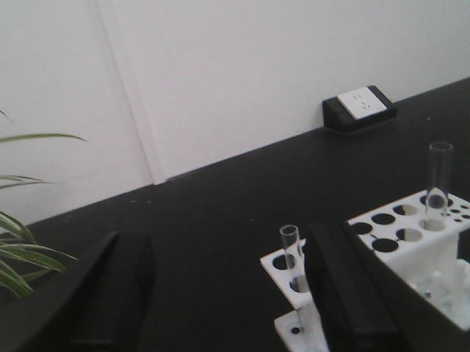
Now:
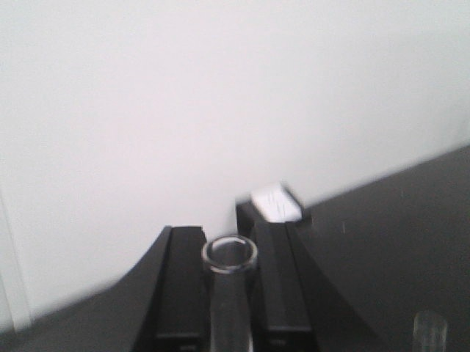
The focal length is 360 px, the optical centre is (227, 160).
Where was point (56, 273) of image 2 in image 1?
[179, 157]
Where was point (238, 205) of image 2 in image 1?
[322, 104]
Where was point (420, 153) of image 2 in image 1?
out of view
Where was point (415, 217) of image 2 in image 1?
out of view
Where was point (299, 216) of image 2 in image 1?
[381, 112]
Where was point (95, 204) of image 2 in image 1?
[202, 105]
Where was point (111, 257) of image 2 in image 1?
[217, 147]
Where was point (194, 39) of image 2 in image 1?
out of view
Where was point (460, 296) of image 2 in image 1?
out of view
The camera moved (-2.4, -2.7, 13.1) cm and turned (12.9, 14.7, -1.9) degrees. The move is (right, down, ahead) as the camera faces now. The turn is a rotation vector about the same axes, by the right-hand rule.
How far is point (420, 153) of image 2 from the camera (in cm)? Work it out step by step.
Same point in image 1: out of view, so can't triangulate
Estimated depth ≈ 122.0 cm
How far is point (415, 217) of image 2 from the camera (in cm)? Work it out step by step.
Same point in image 1: out of view, so can't triangulate
Estimated depth ≈ 79.9 cm
